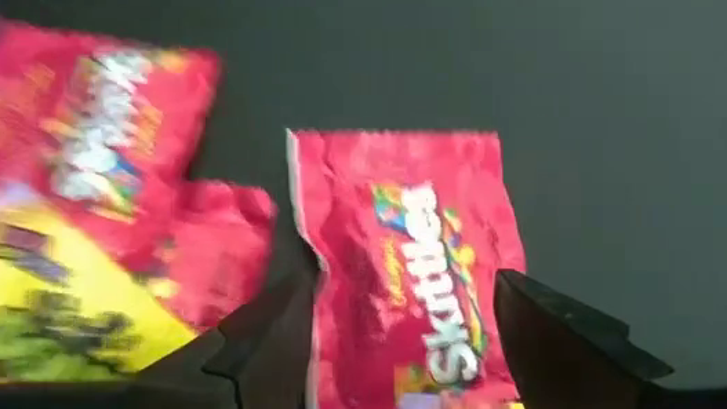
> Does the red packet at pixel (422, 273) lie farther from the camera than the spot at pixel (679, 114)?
no
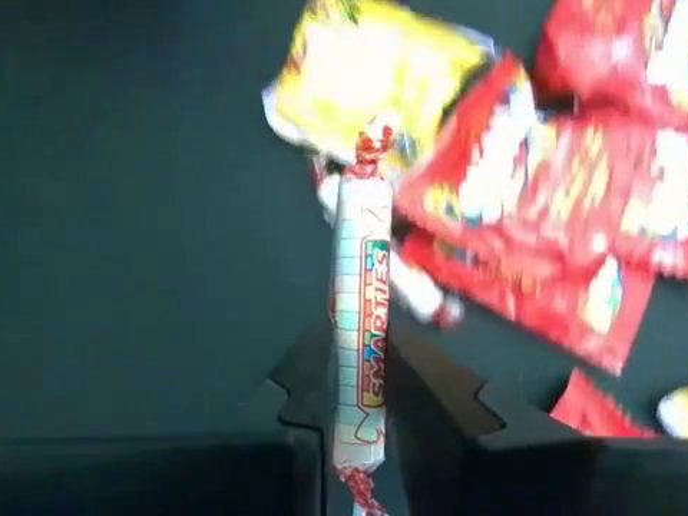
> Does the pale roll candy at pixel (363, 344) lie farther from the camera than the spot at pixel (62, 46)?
no
